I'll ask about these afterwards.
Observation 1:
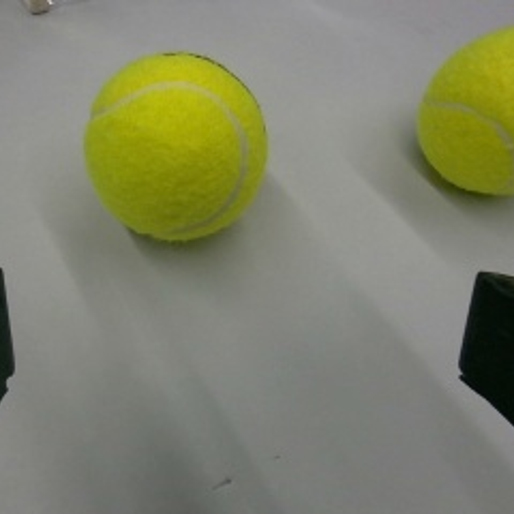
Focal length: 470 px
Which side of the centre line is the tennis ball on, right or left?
left
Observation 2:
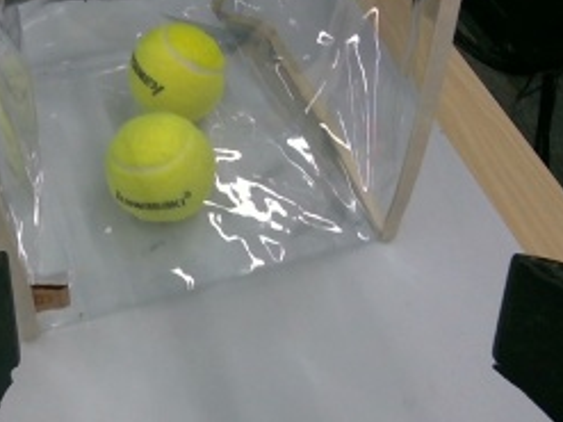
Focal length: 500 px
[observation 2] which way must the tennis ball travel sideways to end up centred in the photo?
right
